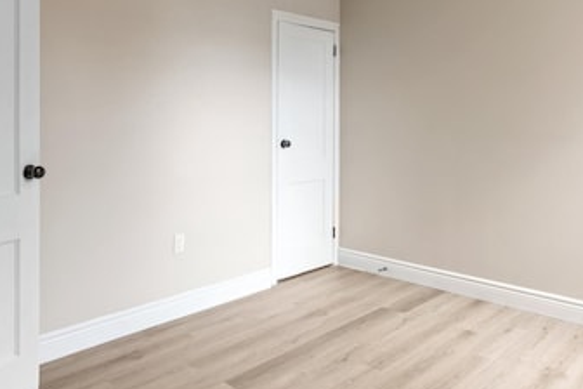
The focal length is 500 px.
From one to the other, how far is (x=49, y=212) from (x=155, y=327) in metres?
0.96

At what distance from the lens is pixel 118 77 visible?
123 inches

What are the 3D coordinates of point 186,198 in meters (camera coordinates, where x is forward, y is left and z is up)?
(3.54, 0.67, -0.01)

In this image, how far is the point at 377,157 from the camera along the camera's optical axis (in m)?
4.11

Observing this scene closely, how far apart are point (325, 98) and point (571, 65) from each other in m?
2.04

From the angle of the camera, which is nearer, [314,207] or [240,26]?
[240,26]

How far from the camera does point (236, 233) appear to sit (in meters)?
3.82

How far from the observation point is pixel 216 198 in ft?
12.1

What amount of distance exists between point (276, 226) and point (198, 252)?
67 centimetres

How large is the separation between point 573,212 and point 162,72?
275 centimetres

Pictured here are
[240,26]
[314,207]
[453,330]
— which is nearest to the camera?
[453,330]

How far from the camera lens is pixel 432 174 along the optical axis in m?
3.72

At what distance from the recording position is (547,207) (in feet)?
10.1

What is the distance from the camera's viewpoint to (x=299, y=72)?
403cm

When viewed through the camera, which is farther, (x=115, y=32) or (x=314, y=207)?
(x=314, y=207)

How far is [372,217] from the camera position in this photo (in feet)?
13.8

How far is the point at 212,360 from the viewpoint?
291 centimetres

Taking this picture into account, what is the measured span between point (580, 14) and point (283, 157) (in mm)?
2367

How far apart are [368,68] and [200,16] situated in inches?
55.9

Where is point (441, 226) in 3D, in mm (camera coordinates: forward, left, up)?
(3714, -1146, -241)

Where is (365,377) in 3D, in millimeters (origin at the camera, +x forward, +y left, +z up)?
(2593, -386, -896)

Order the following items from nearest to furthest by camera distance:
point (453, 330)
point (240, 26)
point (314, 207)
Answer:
point (453, 330) → point (240, 26) → point (314, 207)

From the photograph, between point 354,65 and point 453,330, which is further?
point 354,65
